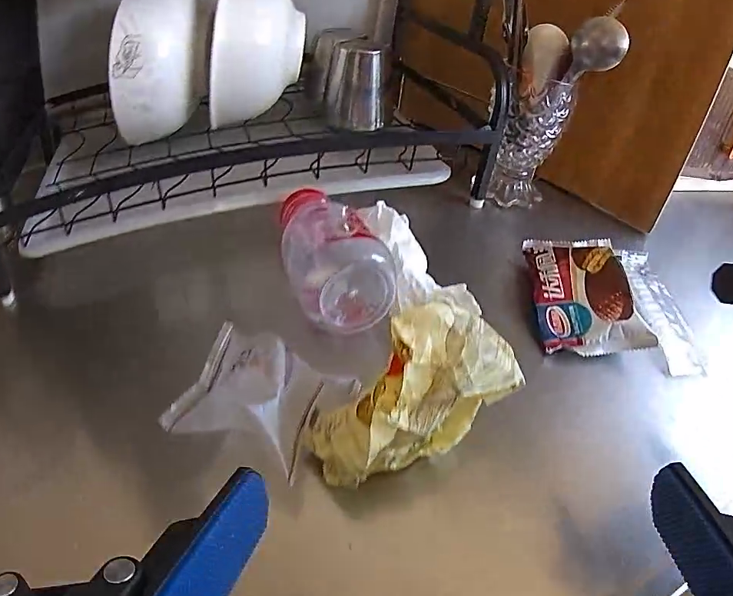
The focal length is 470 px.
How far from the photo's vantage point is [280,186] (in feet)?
1.13

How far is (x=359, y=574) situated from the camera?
181mm

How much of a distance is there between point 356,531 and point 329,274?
5.00 inches

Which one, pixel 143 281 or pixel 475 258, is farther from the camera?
pixel 475 258

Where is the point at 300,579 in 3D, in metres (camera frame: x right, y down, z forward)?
(-0.034, 0.119, 0.178)

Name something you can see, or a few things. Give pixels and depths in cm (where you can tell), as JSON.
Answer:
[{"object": "red cap", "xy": [300, 201]}, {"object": "snack packet", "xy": [582, 300], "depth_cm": 29.3}, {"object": "dish rack", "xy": [217, 150]}, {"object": "clear film wrapper", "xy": [232, 381]}, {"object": "crumpled yellow wrapper", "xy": [420, 392], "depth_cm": 19.8}]

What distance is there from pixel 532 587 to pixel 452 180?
0.36 meters

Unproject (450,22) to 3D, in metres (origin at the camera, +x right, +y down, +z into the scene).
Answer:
(0.076, -0.298, 0.444)

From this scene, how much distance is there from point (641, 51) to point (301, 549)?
45.1cm

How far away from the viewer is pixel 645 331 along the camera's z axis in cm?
27.5

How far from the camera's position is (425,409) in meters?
0.20

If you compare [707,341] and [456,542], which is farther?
[707,341]

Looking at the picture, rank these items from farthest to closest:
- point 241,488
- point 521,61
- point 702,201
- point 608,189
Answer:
point 702,201 → point 608,189 → point 521,61 → point 241,488

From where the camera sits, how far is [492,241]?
0.37 meters

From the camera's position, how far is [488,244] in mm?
368

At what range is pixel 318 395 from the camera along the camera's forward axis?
225mm

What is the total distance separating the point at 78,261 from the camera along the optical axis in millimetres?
325

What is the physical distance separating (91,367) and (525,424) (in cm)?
26.1
